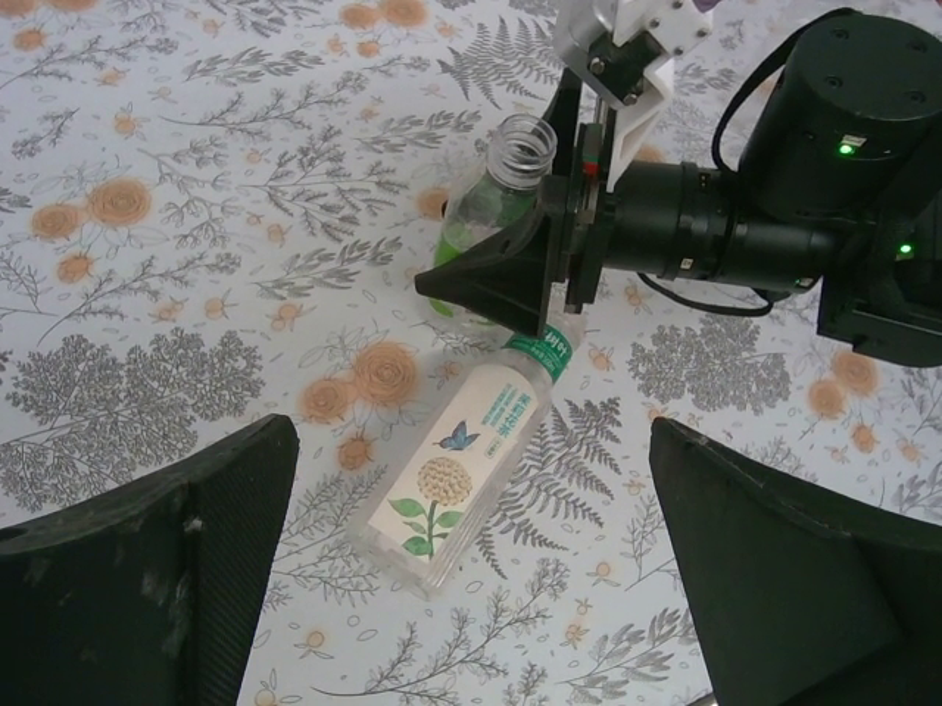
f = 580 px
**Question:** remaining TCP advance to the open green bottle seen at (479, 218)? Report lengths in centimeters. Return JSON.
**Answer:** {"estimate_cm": 18.5}

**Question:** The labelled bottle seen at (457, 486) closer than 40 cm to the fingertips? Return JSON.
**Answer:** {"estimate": true}

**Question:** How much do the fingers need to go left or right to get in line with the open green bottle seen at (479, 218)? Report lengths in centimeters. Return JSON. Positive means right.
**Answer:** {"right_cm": 0.4}

